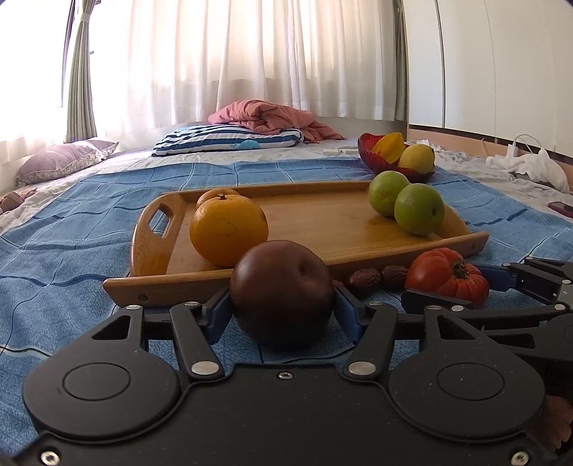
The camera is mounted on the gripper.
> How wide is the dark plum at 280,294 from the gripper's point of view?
5.3 centimeters
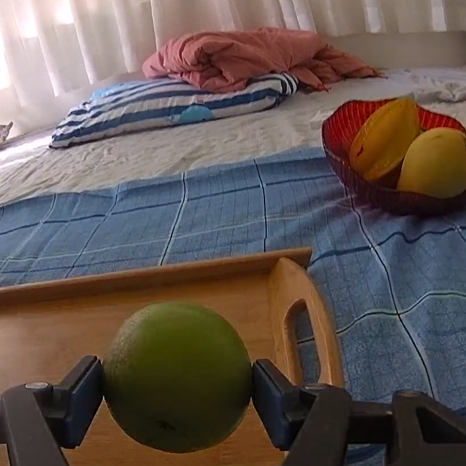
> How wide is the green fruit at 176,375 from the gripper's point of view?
4.5 centimeters
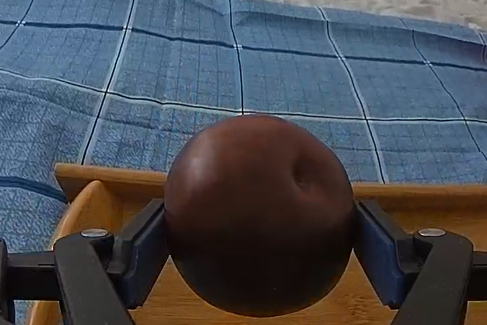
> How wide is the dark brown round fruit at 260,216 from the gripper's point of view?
5.1 centimeters
